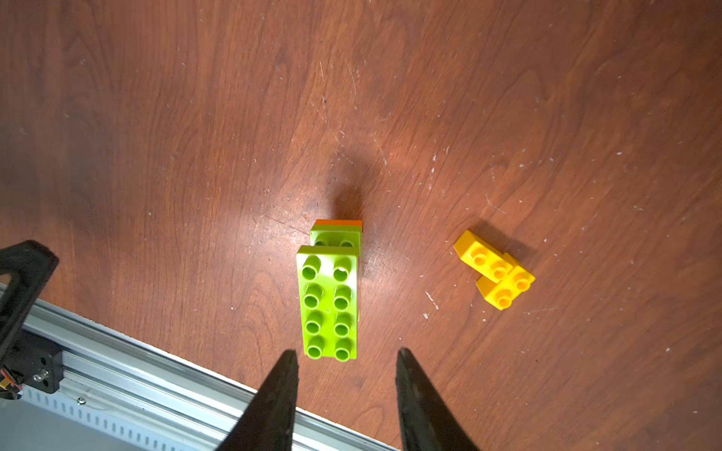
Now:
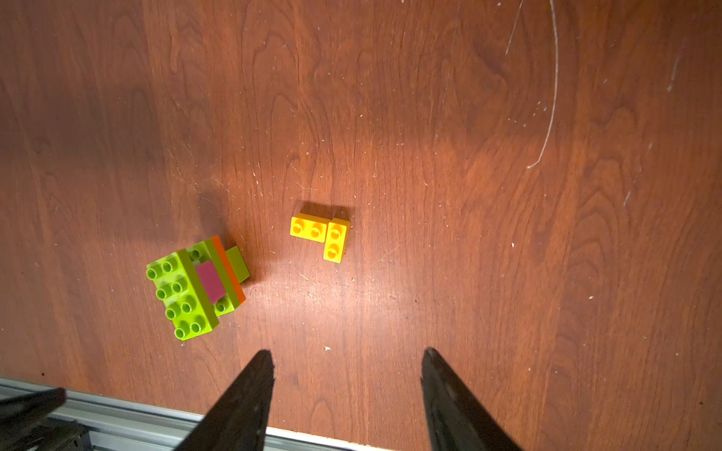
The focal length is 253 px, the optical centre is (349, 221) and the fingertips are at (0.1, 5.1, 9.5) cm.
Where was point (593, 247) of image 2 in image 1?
out of view
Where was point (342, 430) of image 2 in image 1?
[386, 434]
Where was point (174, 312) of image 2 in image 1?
[319, 326]
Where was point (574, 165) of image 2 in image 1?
out of view
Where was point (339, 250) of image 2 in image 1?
[511, 299]
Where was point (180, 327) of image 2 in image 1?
[317, 344]
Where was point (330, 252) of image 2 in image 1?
[503, 299]
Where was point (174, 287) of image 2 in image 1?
[337, 301]
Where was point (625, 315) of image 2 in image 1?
out of view
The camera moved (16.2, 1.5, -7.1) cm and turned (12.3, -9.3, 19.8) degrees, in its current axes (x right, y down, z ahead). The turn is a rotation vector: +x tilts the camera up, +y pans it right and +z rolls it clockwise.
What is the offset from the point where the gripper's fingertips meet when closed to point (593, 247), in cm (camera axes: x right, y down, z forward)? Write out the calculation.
Match in image 1: out of view, so can't triangulate
Estimated depth ≈ 19.8 cm
Right of the camera = (x - centre x) * depth / focal length = (593 - 349) * 19.8 / 253 = 19.1 cm
Down from the camera = (y - centre y) * depth / focal length = (247 - 221) * 19.8 / 253 = 2.0 cm
From the fingertips = (right, down, depth) - fingertips = (19.1, 2.0, 19.8) - (0.1, 5.1, 9.5) = (19.0, -3.1, 10.3) cm
Between the fingers? no
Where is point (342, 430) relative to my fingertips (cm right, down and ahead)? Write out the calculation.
Match in image 1: (386, 434)
Lens distortion: small
With the camera's turn undone = (386, 434) rotated by (-12.3, 9.3, -19.8) degrees = (551, 526)
Parallax in x = 551 - 342 = 209 px
Pixels from centre = 551 - 349 = 202 px
Depth = (focal length * move right - pixels from centre * move ahead) / parallax = (253 * 16.2 - 202 * (-7.1)) / 209 = (4098.6 - (-1434.2)) / 209 = 5532.8 / 209 = 26.5 cm
Right of the camera ≈ -0.7 cm
Down from the camera ≈ 20.5 cm
From the fingertips = (right, down, depth) - fingertips = (-0.7, 20.5, 26.5) - (0.1, 5.1, 9.5) = (-0.8, 15.4, 17.0) cm
Between the fingers? no
